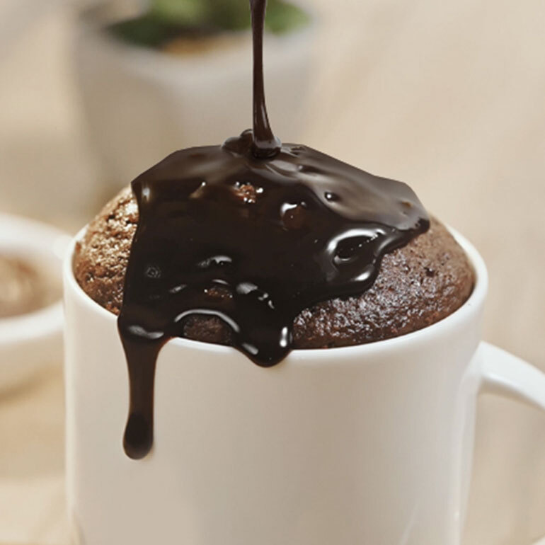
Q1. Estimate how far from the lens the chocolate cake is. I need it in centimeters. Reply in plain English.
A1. About 27.7 cm from the camera.

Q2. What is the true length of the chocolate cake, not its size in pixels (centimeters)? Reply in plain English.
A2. Estimated 7.7 cm.

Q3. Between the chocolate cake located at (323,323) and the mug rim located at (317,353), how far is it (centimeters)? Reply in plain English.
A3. 0.6 cm

